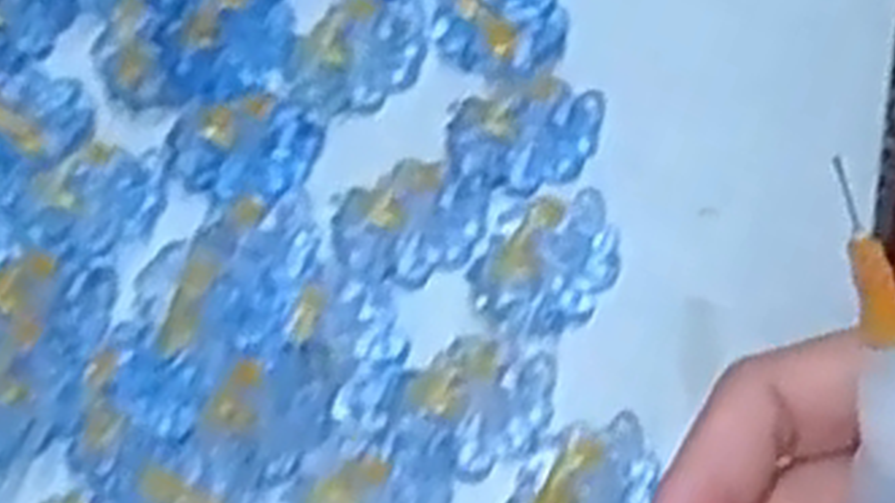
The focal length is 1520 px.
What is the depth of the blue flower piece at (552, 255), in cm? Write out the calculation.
Opposite edges: (601, 200), (486, 319)
Actual span ≈ 3.9 cm
Span in the image = √((601 − 486)² + (319 − 200)²) = 165 px
Distance = focal length × actual span ÷ span in the image = 1520 × 3.9 ÷ 165 = 35.9 cm
